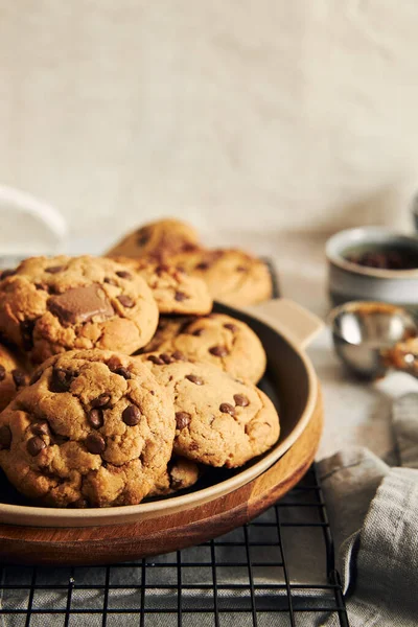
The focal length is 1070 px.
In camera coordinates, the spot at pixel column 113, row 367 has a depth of 50.8 centimeters.
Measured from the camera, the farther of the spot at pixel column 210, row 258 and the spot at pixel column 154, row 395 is the spot at pixel column 210, row 258.
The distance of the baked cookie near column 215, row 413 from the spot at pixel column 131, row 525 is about 7.0 centimeters.
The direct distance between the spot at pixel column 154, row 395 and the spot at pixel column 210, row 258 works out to 26.9 centimeters.
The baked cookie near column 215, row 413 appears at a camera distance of 51.7 centimeters.
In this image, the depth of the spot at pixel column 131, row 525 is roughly 48.2 centimeters.
